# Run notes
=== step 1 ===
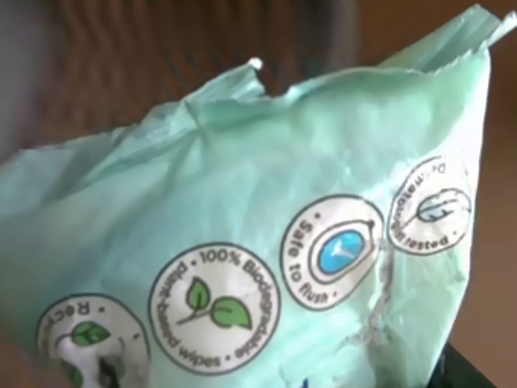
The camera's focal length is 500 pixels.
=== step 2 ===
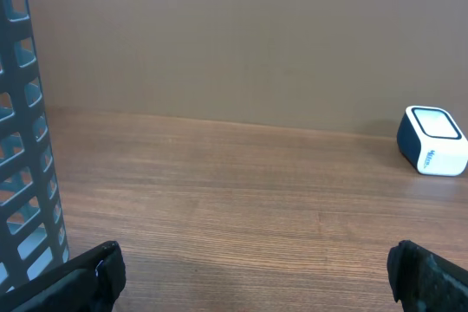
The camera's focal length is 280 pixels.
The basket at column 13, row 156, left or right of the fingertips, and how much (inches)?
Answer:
5.7 inches to the left
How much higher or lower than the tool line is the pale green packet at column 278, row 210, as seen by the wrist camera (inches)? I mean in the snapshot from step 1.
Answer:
1.5 inches up
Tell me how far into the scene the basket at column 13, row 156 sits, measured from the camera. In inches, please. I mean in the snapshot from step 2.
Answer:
roughly 6.4 inches
